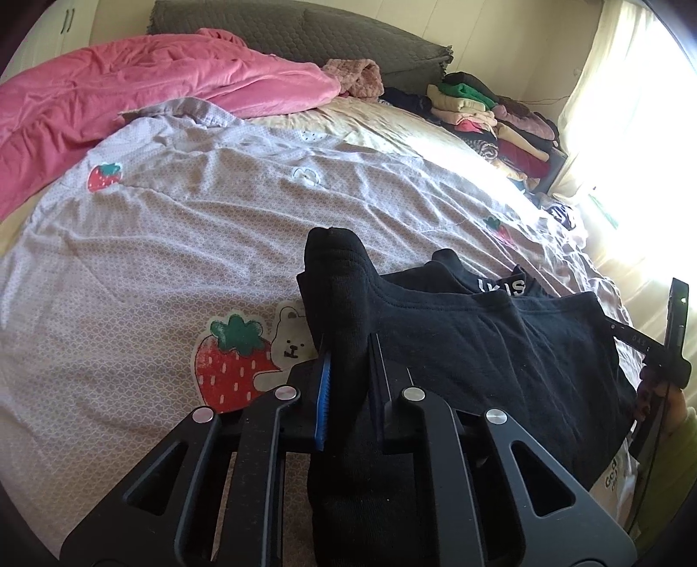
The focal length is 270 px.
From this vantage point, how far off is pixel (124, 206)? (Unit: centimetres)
Depth: 18.3 cm.
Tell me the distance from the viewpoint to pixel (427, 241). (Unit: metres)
Depth: 0.270 m.
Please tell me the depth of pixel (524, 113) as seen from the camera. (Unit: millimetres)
About 1311 mm from the camera.
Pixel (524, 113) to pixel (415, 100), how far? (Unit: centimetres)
I'd say 81.0 cm.
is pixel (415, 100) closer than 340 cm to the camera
Yes
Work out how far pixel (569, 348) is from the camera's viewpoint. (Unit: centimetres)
I'd estimate 19.5 cm.
